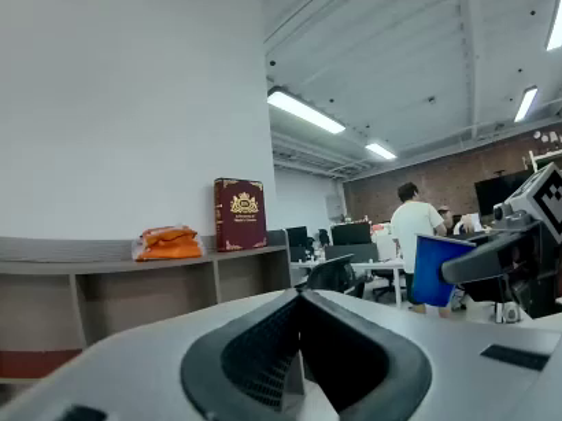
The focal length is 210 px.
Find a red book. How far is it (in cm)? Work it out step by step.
Position in the image: (239, 215)
Edges: (240, 180), (240, 250)
Size in the image = 250 - 180 = 70 px
True size ≈ 21.9 cm
Depth = focal length · true size / size in the image = 210 · 21.9 / 70 = 65.7 cm
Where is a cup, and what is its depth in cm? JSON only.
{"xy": [426, 272], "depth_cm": 19.5}
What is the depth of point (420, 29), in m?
1.518
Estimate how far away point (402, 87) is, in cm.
241.0
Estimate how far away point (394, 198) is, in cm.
431.1
